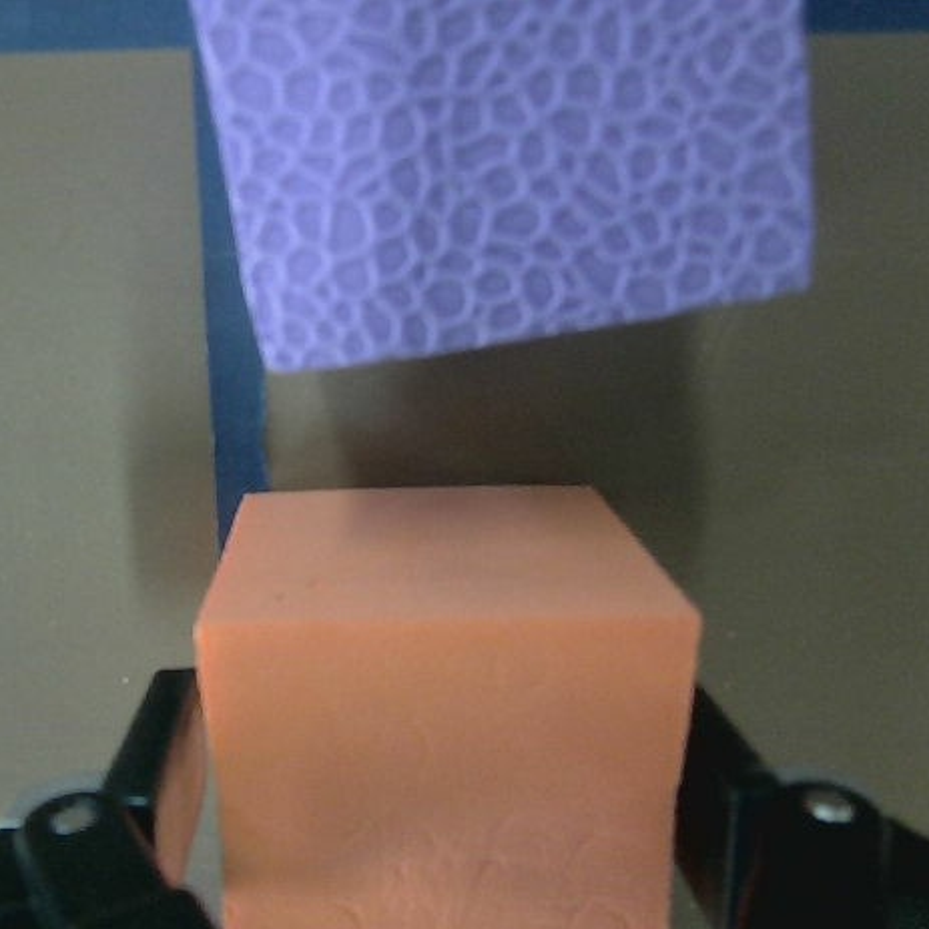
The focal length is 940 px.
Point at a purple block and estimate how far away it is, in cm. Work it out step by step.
Pixel: (464, 173)
Edges: (228, 185), (810, 168)
Size in pixels = √((810 − 228)² + (185 − 168)²) = 582 px
True size ≈ 5.8 cm
Distance = focal length × true size ÷ size in pixels = 940 × 5.8 ÷ 582 = 9.4 cm
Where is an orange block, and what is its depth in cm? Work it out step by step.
Pixel: (446, 675)
Edges: (209, 724), (687, 724)
Size in pixels = 687 − 209 = 478 px
True size ≈ 5.9 cm
Distance = focal length × true size ÷ size in pixels = 940 × 5.9 ÷ 478 = 11.6 cm
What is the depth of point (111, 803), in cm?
10.8
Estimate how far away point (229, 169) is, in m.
0.095
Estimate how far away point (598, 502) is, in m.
0.157
